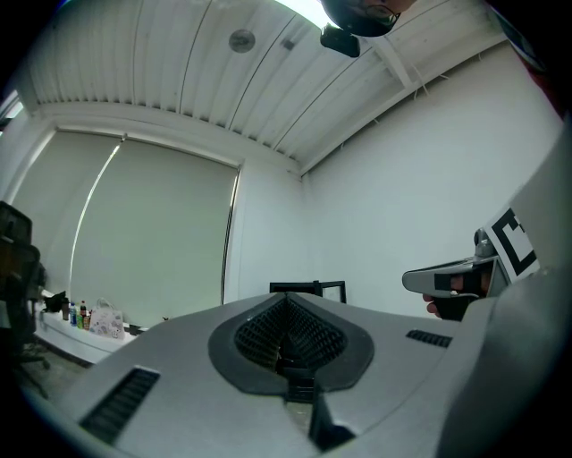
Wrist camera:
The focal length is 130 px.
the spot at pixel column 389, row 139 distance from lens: 123 cm.
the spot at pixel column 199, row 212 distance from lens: 138 cm.
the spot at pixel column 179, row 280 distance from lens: 106 cm.
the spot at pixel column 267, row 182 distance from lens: 187 cm.
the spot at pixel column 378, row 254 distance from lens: 118 cm.
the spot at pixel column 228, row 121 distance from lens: 147 cm.
